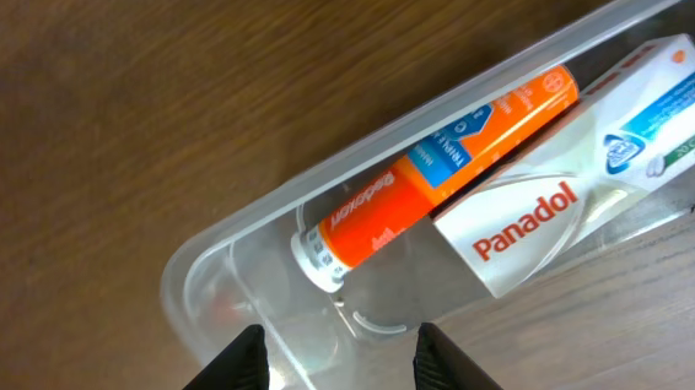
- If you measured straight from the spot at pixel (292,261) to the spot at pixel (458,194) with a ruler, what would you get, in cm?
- roughly 9.9 cm
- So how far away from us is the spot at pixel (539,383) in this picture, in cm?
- roughly 23.6 cm
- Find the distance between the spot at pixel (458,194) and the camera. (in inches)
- roughly 7.1 in
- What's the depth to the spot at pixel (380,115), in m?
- roughly 0.201 m
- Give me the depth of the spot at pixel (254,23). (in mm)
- roughly 193 mm
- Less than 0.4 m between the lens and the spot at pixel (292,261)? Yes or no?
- yes
